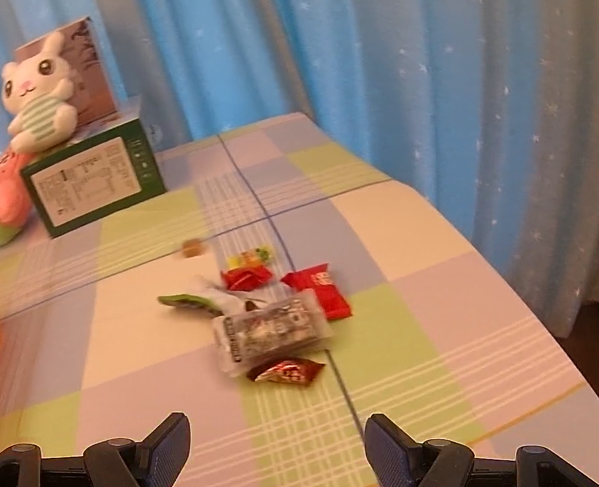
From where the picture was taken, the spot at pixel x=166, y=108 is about 33.3 in away.
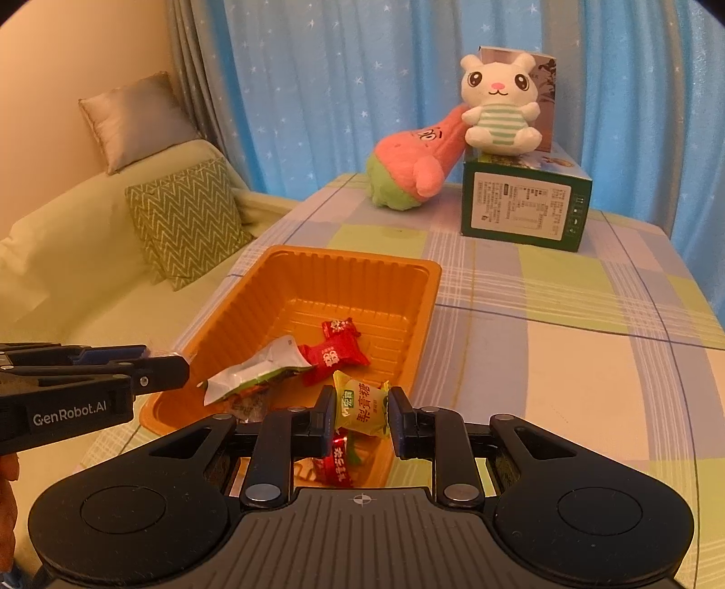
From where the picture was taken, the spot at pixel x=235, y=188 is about 51.1 in away.
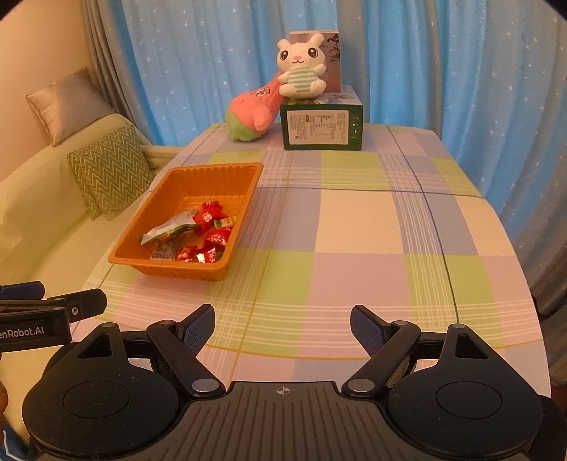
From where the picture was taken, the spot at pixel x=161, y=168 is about 52.1 in away.
